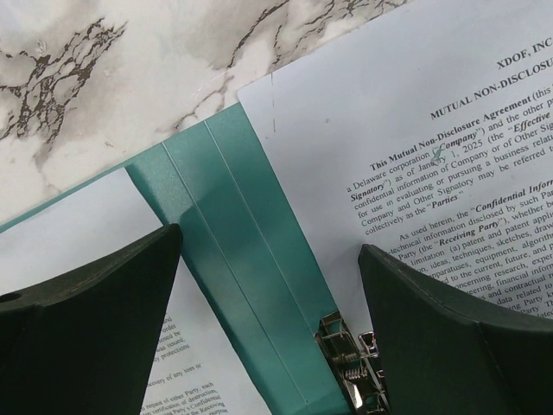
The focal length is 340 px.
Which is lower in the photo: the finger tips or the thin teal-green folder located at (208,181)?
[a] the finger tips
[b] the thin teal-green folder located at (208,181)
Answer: a
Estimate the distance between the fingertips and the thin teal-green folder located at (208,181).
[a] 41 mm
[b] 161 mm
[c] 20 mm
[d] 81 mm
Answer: a
